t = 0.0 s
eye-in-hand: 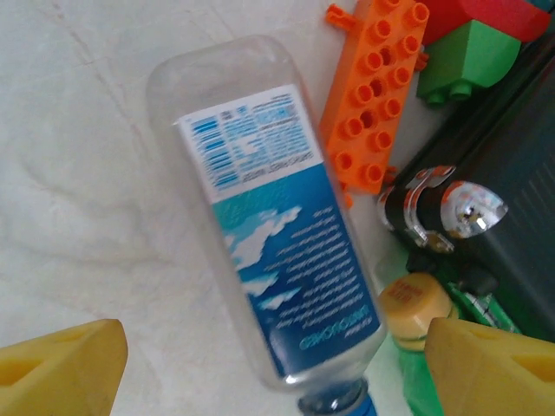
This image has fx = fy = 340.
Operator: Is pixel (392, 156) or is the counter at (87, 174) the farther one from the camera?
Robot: pixel (392, 156)
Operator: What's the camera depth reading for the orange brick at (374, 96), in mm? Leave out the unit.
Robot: 157
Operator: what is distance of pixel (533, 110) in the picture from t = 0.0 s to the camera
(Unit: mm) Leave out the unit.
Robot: 131
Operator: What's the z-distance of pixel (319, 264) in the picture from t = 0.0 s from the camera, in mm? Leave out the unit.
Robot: 111
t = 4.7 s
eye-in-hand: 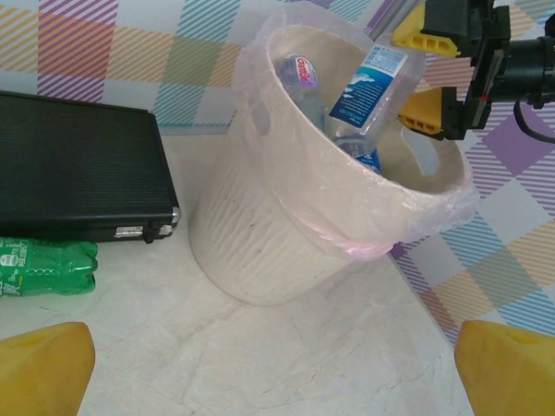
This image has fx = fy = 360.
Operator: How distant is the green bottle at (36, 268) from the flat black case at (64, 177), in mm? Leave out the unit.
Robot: 118
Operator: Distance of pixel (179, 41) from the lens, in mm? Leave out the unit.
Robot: 544
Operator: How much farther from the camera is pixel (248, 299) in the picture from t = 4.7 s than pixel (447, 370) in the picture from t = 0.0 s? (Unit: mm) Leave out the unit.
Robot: 424
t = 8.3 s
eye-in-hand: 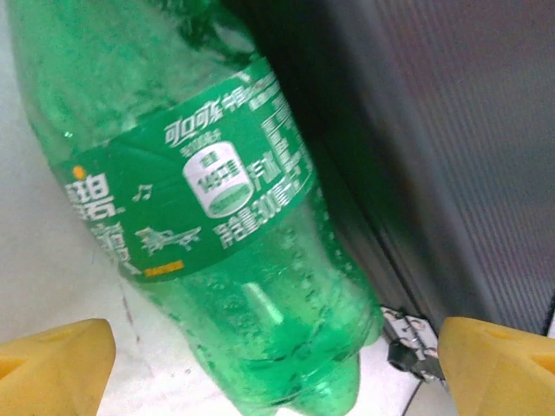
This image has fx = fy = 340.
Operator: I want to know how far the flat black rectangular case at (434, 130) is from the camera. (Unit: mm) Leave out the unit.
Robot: 103
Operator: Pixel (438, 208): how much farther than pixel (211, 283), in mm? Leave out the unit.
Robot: 34
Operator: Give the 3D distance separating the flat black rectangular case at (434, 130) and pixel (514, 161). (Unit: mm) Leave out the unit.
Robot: 65
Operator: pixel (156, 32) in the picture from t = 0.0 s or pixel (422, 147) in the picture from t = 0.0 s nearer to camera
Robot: pixel (156, 32) in the picture from t = 0.0 s
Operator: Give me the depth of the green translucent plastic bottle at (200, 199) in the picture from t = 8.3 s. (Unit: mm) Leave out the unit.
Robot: 65
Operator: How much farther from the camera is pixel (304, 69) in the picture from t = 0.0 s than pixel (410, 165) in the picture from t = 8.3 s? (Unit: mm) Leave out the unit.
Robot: 69
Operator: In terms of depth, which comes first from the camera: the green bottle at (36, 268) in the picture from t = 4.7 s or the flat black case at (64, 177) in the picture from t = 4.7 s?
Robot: green bottle
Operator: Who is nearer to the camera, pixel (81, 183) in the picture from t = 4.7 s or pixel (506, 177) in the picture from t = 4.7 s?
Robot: pixel (81, 183) in the picture from t = 4.7 s
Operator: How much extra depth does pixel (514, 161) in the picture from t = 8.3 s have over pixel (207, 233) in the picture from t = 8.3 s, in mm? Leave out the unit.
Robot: 73
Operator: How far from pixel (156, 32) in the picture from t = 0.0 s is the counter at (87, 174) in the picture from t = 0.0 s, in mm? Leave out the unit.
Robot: 68
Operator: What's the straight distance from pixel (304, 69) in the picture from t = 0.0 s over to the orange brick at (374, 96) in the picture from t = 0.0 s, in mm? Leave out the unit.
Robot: 37
